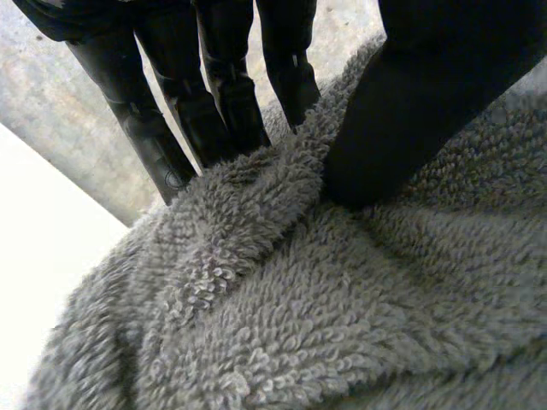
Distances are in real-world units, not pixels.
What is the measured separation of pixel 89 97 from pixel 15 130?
4.41 inches

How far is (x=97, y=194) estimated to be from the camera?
47.6cm

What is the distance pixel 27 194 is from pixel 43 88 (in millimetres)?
154

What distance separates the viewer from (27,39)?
437 mm

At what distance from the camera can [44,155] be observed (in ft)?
1.52

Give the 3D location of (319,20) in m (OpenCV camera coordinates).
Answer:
(0.060, -0.251, 0.445)

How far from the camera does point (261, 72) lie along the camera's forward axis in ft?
1.49

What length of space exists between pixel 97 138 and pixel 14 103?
0.383 ft

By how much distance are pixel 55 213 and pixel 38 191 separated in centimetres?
3.9

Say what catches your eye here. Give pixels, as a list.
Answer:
- grey towel (291, 333)

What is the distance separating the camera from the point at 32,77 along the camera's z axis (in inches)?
17.55

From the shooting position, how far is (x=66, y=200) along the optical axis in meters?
0.43

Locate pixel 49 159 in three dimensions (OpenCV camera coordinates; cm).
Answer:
(-31.5, -6.8, 46.5)

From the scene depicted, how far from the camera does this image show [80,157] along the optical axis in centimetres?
46.6

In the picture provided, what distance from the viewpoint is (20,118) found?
1.491 ft
